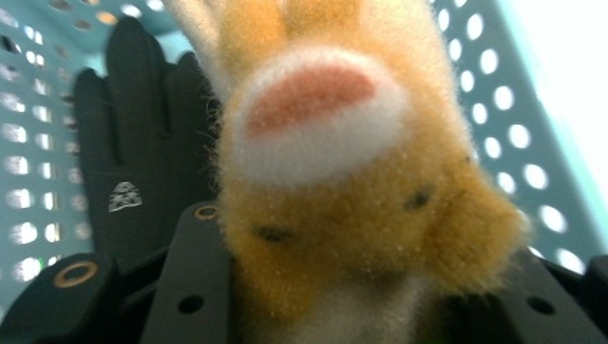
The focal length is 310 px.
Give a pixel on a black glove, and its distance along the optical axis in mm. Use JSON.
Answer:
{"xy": [135, 172], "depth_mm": 170}

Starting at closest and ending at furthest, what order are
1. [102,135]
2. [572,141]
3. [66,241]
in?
[572,141]
[66,241]
[102,135]

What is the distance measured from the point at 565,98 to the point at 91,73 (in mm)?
278

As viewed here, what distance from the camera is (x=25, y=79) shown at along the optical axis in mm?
152

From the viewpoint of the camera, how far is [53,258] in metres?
0.142

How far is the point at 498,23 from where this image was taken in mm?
108

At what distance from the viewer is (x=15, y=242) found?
128 millimetres

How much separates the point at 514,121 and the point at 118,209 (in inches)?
7.42

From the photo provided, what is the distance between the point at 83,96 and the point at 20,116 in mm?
38

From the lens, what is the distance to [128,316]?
62mm

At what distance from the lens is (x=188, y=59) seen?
18.4 centimetres

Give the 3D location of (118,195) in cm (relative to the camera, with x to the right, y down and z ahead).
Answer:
(-10.1, 1.3, 16.8)

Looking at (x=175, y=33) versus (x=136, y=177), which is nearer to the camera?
(x=136, y=177)

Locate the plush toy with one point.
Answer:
[344,178]

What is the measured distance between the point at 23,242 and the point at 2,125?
0.052m

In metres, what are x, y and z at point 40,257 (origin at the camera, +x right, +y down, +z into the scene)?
(-0.117, 0.038, 0.137)

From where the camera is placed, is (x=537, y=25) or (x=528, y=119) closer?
(x=528, y=119)

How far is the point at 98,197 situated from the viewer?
168mm

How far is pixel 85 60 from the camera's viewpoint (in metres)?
0.192
